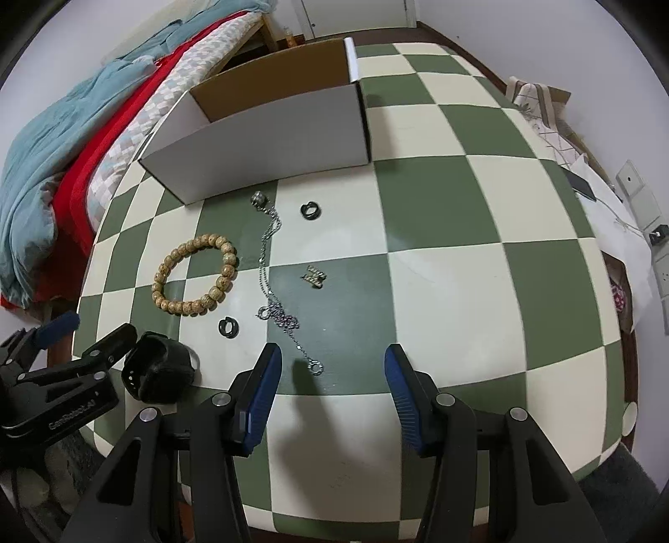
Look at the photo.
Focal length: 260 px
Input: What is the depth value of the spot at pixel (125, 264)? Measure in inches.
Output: 8.0 inches
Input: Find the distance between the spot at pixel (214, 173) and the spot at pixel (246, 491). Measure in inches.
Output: 8.8 inches
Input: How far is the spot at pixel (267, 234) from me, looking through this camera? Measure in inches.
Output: 6.7 inches
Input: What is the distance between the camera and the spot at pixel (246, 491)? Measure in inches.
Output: 4.4 inches
